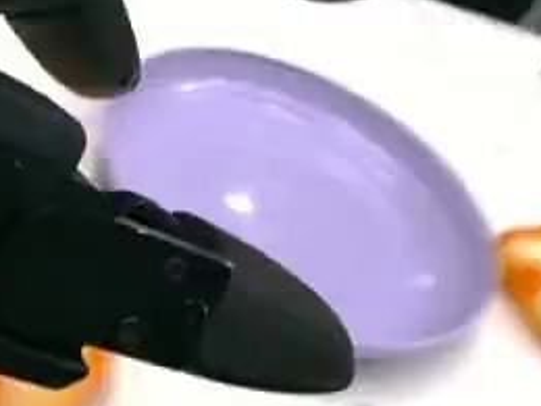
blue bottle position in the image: no blue bottle in view
depth to pixel (182, 390): 12.0 in
